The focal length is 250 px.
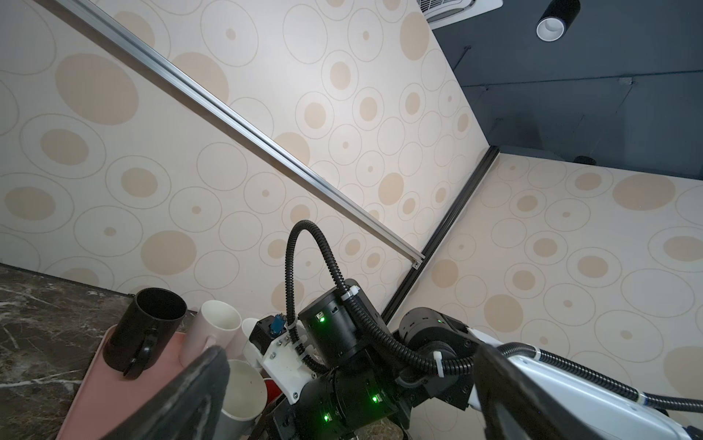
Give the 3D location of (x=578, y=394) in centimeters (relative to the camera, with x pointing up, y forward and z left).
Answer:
(-14.3, 21.4, -20.1)

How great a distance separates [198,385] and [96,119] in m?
0.590

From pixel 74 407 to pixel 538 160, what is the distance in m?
1.230

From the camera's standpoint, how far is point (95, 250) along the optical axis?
19.71 inches

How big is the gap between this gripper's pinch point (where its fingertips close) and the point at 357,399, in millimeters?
173

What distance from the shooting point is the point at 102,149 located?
46.0cm

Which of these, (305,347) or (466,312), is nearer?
(305,347)

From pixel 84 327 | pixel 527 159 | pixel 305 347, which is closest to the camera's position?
pixel 305 347

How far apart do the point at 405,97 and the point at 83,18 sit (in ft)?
2.208

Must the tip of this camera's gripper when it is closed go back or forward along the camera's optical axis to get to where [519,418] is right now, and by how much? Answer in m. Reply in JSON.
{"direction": "back", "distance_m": 0.024}

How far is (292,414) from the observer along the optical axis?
25.7 centimetres

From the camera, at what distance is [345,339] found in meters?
0.234

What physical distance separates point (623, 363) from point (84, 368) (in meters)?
1.030

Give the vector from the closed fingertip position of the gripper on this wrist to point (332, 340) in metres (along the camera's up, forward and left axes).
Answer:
(-0.057, 0.140, 0.014)

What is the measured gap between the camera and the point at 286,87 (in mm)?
568

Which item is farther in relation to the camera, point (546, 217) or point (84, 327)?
point (546, 217)

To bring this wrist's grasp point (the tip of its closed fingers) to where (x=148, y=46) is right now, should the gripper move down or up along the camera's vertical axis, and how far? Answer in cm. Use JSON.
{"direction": "up", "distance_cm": 32.9}

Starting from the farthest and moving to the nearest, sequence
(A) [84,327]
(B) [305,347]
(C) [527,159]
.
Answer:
(C) [527,159], (A) [84,327], (B) [305,347]

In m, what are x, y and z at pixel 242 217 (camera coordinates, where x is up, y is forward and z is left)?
(0.004, 0.626, 0.271)

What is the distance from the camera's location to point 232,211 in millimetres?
610

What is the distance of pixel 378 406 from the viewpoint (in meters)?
0.224

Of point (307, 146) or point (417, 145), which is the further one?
point (417, 145)

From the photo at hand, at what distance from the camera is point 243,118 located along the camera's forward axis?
52.1 cm

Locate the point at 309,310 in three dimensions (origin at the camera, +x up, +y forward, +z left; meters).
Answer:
(-0.083, 0.242, 0.038)

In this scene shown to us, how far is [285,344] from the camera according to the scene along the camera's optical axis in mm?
287

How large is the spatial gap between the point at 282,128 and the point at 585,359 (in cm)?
89.7

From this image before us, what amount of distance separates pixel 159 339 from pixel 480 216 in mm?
981
